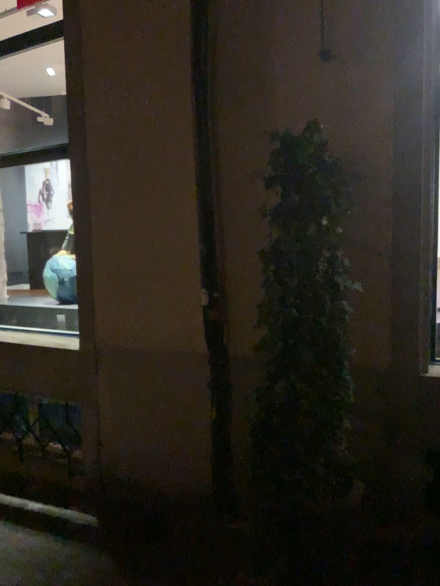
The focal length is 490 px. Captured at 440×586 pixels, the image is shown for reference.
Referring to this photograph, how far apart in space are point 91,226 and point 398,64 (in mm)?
2023

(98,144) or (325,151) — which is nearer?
(325,151)

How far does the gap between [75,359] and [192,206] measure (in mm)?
1374

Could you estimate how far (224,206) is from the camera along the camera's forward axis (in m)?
2.85

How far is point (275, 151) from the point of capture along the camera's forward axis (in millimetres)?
2281

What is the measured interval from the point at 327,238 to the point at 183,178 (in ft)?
3.58

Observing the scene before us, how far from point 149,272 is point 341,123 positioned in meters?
1.42

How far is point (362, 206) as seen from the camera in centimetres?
254

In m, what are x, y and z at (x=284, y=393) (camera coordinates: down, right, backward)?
(0.48, 0.29, -2.22)

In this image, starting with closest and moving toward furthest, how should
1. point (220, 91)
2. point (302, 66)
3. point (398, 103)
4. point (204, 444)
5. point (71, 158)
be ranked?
point (398, 103) < point (302, 66) < point (220, 91) < point (204, 444) < point (71, 158)

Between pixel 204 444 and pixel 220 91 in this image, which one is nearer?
pixel 220 91

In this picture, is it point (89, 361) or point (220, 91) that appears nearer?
point (220, 91)

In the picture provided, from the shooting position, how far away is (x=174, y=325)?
306 centimetres

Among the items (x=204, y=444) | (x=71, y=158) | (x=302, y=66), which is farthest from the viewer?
(x=71, y=158)

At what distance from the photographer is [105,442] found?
11.0 feet

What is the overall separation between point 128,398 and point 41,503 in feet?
3.21

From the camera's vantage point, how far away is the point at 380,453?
2.63 metres

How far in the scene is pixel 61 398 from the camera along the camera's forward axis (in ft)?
11.6

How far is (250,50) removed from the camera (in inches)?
106

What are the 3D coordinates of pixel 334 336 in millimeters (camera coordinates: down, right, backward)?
(224, 518, -2209)

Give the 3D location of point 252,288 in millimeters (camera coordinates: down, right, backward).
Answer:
(11, 188, -2809)

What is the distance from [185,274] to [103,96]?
125 cm

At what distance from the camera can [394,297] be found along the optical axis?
8.40 feet
